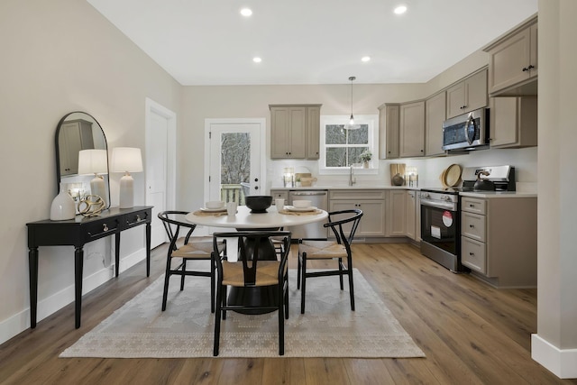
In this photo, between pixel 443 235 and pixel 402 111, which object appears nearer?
pixel 443 235

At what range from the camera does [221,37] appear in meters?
3.48

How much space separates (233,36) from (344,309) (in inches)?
126

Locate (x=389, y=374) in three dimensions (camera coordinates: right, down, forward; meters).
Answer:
(0.55, 0.99, 1.59)

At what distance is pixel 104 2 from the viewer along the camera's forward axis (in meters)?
2.79

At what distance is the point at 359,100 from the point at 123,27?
3.65 m

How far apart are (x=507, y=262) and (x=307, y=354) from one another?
7.63 feet

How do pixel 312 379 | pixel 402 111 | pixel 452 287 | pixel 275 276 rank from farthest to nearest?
pixel 402 111 > pixel 452 287 > pixel 275 276 > pixel 312 379

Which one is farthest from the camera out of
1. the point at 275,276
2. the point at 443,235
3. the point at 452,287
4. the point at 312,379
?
the point at 443,235

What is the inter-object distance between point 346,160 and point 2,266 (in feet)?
15.0

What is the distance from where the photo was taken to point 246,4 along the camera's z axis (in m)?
2.86

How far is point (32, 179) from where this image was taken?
84.3 inches

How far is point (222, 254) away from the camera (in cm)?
260

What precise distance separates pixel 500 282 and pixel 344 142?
10.4 ft

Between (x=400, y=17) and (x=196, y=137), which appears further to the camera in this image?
(x=196, y=137)

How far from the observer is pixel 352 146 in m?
5.25

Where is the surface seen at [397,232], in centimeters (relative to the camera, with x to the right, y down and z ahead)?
(173, 63, 467)

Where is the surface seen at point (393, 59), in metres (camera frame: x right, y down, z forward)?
(1.48, -1.88, 4.12)

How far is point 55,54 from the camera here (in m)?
2.36

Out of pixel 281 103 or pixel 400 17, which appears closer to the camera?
pixel 400 17

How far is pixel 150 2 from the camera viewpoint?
9.19 ft

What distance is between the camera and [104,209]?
273cm

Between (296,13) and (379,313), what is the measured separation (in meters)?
2.94
